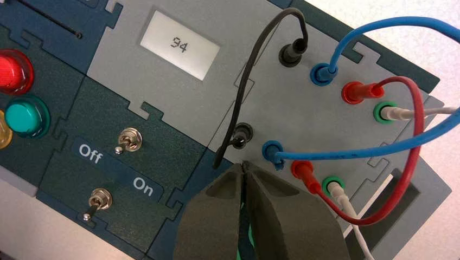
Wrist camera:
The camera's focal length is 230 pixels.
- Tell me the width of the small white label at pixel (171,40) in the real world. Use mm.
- 24 millimetres
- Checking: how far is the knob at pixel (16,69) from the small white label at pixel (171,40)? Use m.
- 0.110 metres
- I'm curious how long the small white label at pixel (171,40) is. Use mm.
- 48 millimetres
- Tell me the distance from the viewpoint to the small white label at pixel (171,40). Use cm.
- 14.9 centimetres
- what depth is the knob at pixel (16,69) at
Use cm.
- 15.7 centimetres
